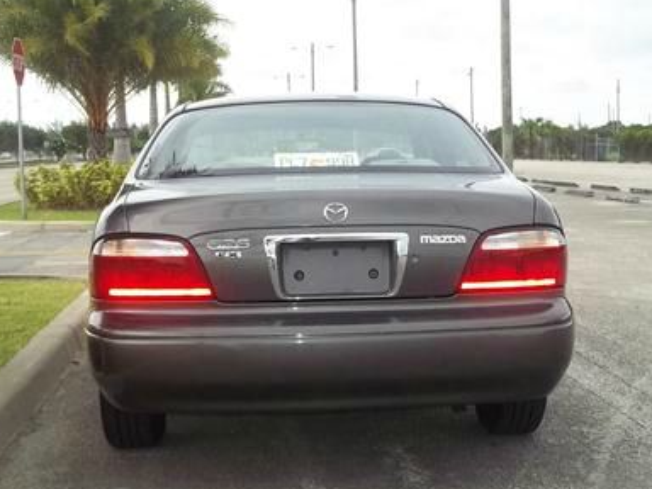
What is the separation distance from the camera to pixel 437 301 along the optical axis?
3530 mm

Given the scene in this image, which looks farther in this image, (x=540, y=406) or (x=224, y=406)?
(x=540, y=406)

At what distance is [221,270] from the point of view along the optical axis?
347cm

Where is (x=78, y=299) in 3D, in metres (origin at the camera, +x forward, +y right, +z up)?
(7.36, -1.81, -0.40)

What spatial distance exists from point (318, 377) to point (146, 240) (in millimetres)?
780

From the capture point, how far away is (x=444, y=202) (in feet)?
11.8

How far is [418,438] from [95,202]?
14.2 metres

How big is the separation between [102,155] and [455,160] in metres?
18.7

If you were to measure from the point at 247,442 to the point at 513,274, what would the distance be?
4.78 feet

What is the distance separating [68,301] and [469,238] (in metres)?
4.56

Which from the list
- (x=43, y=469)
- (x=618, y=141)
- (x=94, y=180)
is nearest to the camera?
(x=43, y=469)

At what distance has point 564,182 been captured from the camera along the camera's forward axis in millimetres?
28887

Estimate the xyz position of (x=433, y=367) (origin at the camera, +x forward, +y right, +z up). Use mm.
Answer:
(3414, 366, -418)

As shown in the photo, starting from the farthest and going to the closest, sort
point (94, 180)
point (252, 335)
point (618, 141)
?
point (618, 141) > point (94, 180) > point (252, 335)

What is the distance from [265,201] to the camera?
3505mm

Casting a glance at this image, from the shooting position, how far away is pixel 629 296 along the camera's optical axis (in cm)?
822

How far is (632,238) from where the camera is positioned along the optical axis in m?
13.1

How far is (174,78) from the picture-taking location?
24.7 m

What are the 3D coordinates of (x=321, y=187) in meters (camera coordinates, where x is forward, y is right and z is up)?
(3.60, -0.02, 0.20)

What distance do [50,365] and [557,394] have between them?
2683 millimetres

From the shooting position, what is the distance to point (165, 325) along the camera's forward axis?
346 centimetres
